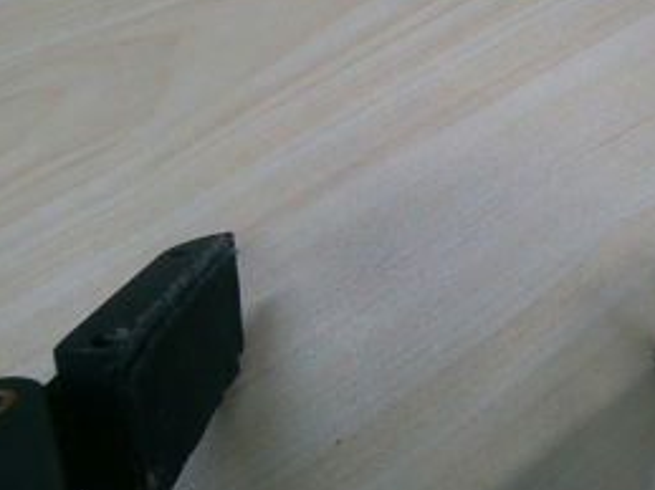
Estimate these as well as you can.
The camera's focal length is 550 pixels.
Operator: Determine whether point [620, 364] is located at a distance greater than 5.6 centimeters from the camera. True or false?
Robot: true
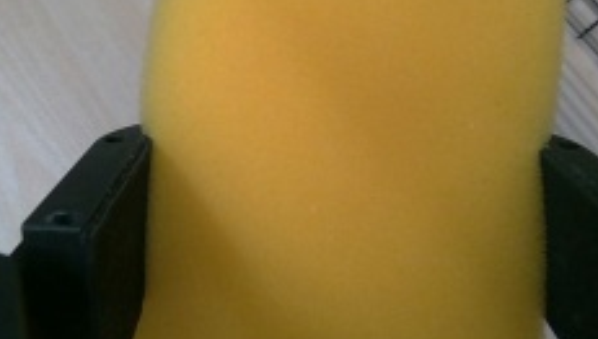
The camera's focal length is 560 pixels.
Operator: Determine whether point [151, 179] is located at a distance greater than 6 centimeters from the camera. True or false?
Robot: true
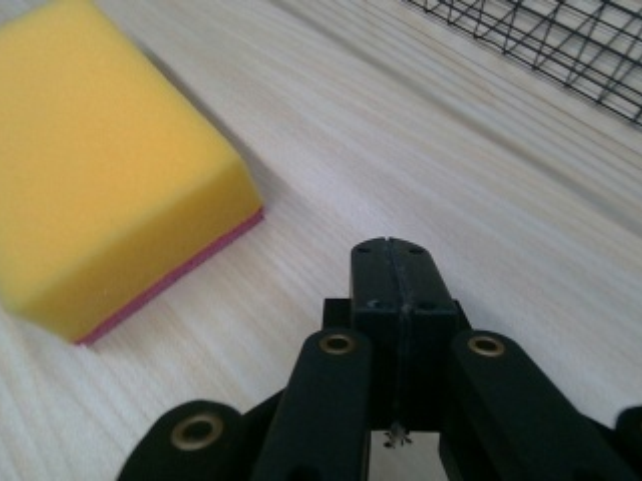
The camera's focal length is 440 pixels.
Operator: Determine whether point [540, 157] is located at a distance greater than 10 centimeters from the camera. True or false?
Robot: true
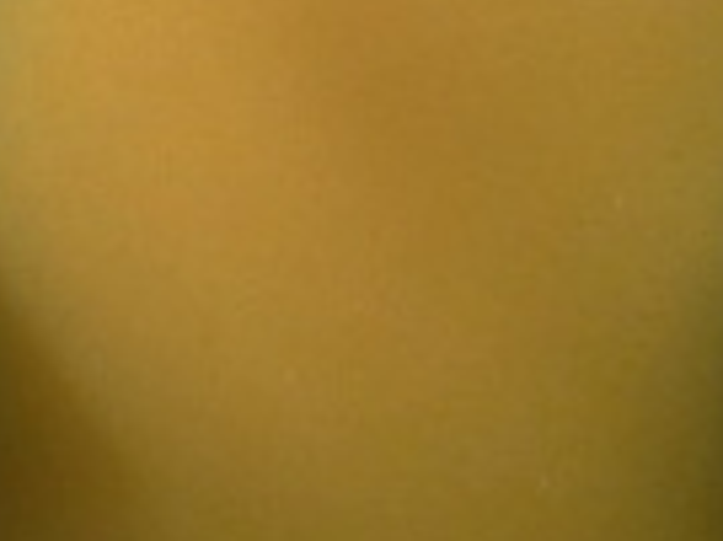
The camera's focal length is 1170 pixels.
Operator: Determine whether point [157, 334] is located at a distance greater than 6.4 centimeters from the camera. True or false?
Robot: true
